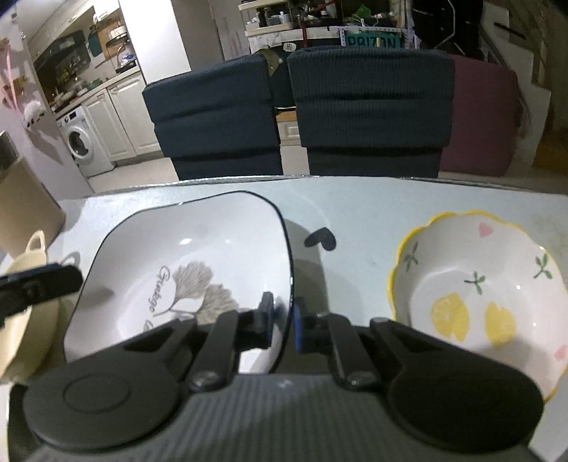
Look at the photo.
Prompt: So is the point at (504, 217) further from the camera than 0.4 meters, would you say? Answer yes or no.
Response: no

Prompt: Find the lemon-painted yellow-rimmed bowl. Give the pixel, then the depth in metres.
Response: (479, 291), 0.19 meters

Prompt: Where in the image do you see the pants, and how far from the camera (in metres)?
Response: not in frame

